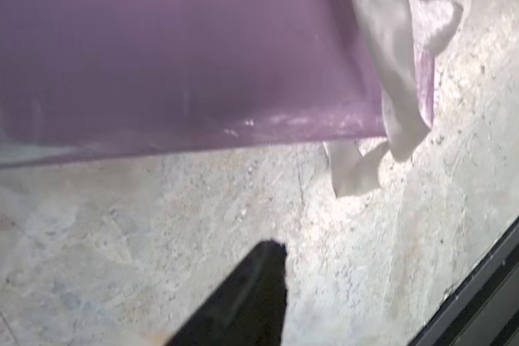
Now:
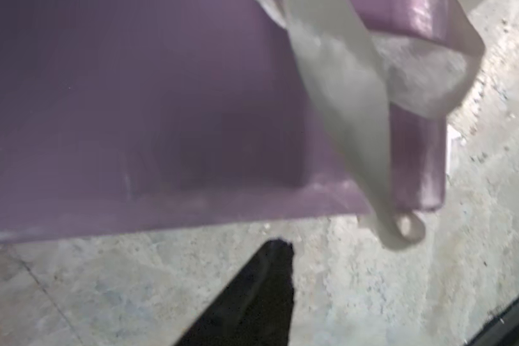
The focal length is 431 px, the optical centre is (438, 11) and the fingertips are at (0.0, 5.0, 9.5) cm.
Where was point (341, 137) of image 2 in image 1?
[380, 56]
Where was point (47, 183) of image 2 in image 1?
[111, 101]
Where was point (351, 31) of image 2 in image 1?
out of view
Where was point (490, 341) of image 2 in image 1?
[446, 321]
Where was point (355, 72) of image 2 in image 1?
[391, 3]
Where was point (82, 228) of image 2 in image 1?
[134, 143]
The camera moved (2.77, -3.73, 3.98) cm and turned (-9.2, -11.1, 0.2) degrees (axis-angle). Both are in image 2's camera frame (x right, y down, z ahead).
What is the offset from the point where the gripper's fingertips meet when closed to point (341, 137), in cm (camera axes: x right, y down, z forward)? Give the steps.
In image 1: (380, 56)
Lens distortion: small
Without the rotation = (380, 56) rotated by (9.2, 11.1, -0.2) degrees = (464, -14)
Parallax in y = -14 − 137 = -151 px
Pixels from centre = -14 − 11 = -25 px
Depth = (focal length × move down − pixels from centre × move ahead) / parallax = (431 × (-3.73) − (-25) × 3.98) / (-151) = (-1607.63 − (-99.5)) / (-151) = -1508.13 / (-151) = 10.0 cm
Right of the camera ≈ -2.3 cm
Down from the camera ≈ 2.7 cm
From the fingertips = (right, down, depth) − fingertips = (-2.3, 2.7, 10.0) − (0.0, 5.0, 9.5) = (-2.3, -2.3, 0.5) cm
Between the fingers? no
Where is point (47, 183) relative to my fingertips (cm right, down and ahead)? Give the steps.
In image 1: (111, 101)
Lens distortion: small
Without the rotation = (111, 101) rotated by (9.2, 11.1, -0.2) degrees = (232, 25)
Parallax in x = 232 − 47 = 185 px
Pixels from centre = 232 − 438 = -206 px
Depth = (focal length × move right − pixels from centre × move ahead) / parallax = (431 × 2.77 − (-206) × 3.98) / 185 = (1193.87 − (-819.88)) / 185 = 2013.75 / 185 = 10.9 cm
Right of the camera ≈ -9.9 cm
Down from the camera ≈ 4.1 cm
From the fingertips = (right, down, depth) − fingertips = (-9.9, 4.1, 10.9) − (0.0, 5.0, 9.5) = (-9.9, -0.9, 1.4) cm
Between the fingers? no
